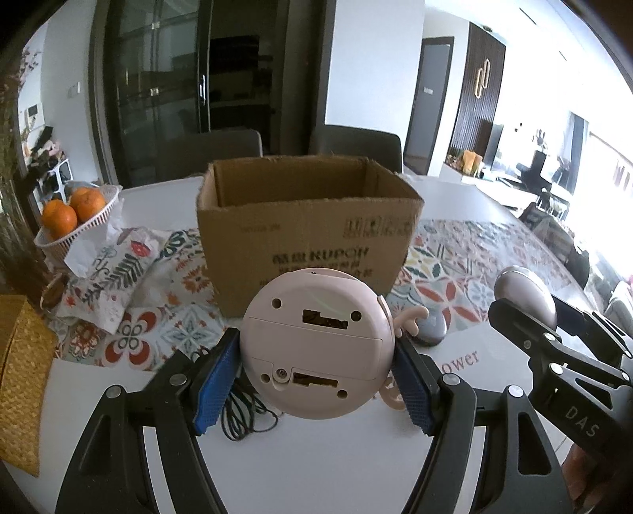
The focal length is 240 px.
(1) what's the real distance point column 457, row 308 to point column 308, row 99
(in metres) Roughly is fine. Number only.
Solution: 1.6
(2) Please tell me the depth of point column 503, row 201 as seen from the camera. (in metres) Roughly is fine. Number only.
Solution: 2.4
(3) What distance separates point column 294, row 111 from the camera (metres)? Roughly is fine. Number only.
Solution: 1.4
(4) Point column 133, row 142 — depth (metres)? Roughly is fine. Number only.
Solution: 1.2
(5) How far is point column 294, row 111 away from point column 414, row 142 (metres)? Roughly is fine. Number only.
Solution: 2.7
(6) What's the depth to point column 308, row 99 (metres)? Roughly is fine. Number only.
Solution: 1.3
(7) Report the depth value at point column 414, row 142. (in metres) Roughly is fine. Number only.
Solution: 3.3
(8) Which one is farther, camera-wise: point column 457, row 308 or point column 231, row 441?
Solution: point column 457, row 308
